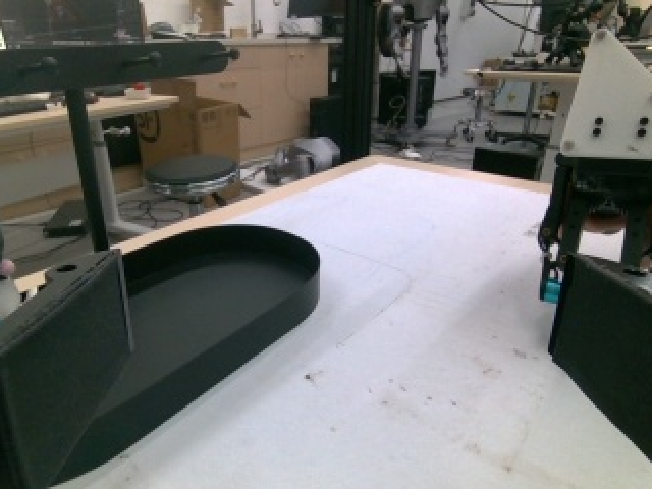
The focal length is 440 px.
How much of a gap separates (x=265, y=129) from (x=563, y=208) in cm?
316.5

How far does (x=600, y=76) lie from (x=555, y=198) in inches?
3.32

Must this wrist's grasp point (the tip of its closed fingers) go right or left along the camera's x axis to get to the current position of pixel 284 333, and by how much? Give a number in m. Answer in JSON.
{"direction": "left", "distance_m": 0.033}

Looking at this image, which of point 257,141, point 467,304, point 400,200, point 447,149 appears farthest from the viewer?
point 447,149

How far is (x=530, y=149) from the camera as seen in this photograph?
7.086 ft

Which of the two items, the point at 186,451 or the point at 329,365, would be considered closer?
the point at 186,451

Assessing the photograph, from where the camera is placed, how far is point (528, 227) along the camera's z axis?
517 millimetres

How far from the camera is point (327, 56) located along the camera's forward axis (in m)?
3.589

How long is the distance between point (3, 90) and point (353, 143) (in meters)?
1.405

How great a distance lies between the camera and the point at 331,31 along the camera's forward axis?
3.614m

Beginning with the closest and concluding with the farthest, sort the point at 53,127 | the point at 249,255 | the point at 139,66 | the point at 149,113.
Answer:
the point at 139,66 < the point at 249,255 < the point at 53,127 < the point at 149,113

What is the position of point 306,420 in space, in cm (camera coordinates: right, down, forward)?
(-1.1, 10.1, 25.2)

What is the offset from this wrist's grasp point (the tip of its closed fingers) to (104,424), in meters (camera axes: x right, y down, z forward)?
(-0.112, 0.083, 0.099)

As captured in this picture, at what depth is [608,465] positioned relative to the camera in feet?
0.765

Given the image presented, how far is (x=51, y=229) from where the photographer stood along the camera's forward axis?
199.7cm

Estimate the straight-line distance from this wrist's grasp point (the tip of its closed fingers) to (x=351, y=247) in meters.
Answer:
0.345

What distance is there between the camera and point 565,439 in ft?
0.812

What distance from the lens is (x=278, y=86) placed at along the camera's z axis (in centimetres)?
328.3

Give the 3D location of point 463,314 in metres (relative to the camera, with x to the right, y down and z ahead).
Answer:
(0.107, 0.055, 0.353)

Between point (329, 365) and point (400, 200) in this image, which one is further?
point (400, 200)

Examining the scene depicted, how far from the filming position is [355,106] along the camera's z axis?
1530mm

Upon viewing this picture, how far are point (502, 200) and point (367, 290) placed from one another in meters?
0.306

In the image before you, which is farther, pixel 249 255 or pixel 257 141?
pixel 257 141

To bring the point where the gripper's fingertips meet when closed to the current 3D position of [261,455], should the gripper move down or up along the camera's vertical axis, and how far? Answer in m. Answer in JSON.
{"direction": "down", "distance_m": 0.103}

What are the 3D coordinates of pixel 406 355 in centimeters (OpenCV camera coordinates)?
(5.4, 7.6, 30.7)

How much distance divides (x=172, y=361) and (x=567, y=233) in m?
0.290

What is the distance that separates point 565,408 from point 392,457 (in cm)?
11.3
